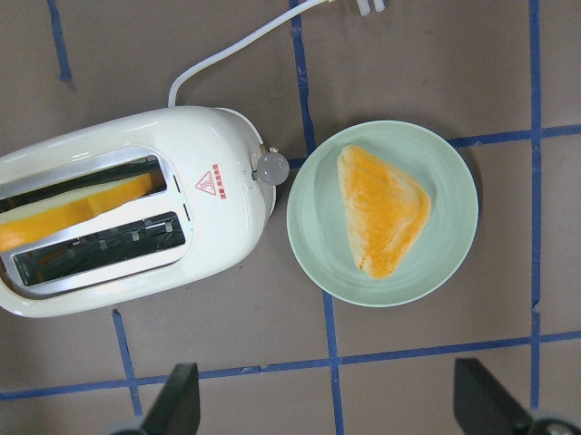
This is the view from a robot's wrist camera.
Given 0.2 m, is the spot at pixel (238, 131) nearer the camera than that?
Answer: Nope.
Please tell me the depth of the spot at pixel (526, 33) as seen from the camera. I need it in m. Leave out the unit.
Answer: 0.418
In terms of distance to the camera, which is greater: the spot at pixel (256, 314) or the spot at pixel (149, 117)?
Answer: spot at pixel (256, 314)
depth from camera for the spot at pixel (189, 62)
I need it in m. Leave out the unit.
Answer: 0.429
